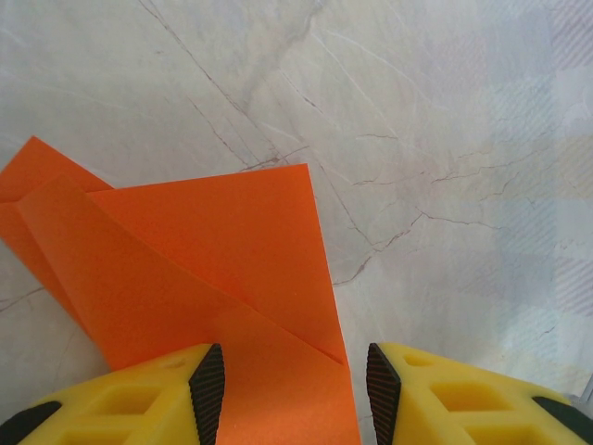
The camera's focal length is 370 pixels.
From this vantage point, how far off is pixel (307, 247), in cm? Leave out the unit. 10.7
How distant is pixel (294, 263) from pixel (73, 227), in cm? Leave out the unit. 5.6
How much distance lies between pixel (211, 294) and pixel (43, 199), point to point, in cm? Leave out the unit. 4.1
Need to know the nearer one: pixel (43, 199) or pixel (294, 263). pixel (43, 199)
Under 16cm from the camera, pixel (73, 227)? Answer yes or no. Yes
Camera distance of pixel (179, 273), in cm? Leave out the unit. 8.6
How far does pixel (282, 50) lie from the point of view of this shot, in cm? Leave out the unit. 10.6
